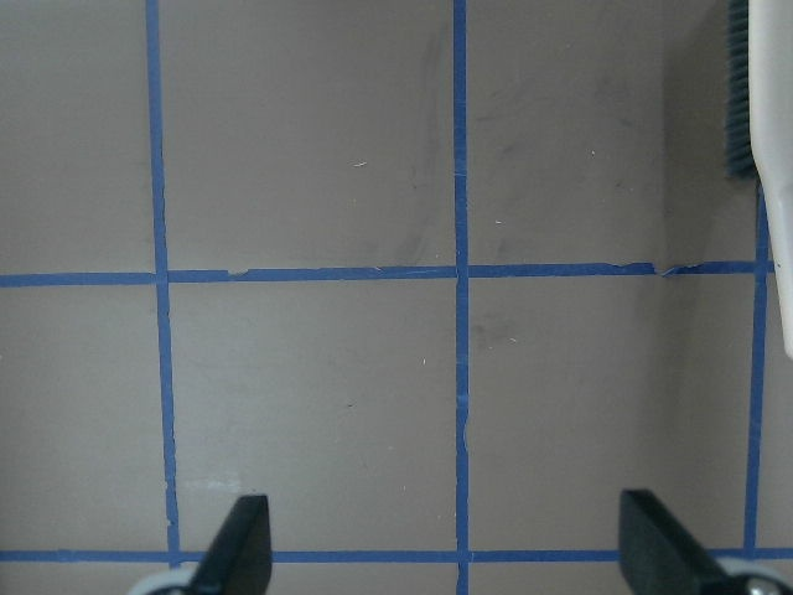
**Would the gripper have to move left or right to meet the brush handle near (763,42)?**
right

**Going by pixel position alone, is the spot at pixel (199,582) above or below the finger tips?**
below

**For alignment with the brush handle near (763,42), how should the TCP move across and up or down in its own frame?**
right by 235 millimeters, then up by 208 millimeters

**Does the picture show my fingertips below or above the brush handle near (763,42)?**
below

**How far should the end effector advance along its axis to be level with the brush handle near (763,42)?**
255 millimeters

